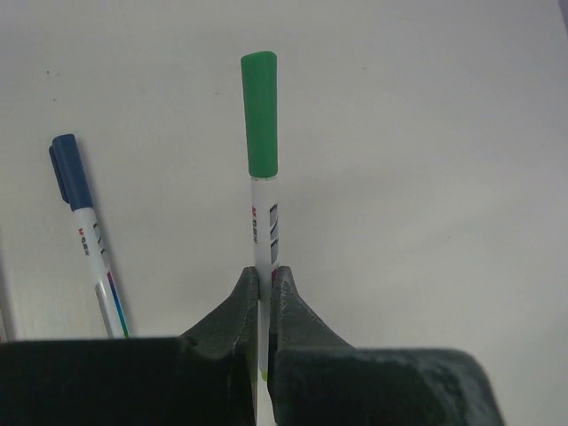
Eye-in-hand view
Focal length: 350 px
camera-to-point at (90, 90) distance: 0.202 m.
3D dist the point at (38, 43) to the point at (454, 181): 0.326 m.
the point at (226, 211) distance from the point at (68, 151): 0.094 m.
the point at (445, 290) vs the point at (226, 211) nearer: The point at (226, 211).
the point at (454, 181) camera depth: 0.315 m.
